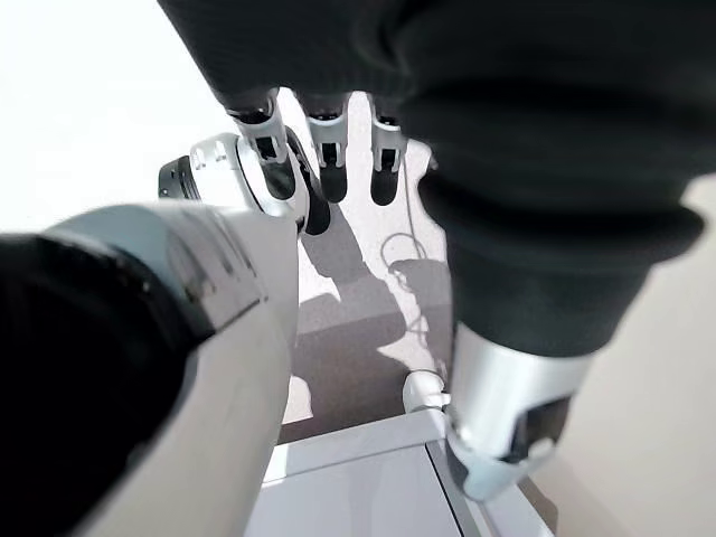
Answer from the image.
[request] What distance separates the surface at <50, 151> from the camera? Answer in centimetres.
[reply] Around 58.9 centimetres
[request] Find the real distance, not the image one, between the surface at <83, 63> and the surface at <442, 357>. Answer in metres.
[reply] Around 0.841 metres
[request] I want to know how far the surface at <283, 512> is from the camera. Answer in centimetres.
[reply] Around 52.3 centimetres
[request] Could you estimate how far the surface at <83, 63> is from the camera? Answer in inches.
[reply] Around 21.9 inches
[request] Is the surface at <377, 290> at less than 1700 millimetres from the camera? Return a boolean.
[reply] True
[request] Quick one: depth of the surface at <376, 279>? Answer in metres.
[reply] Around 0.727 metres
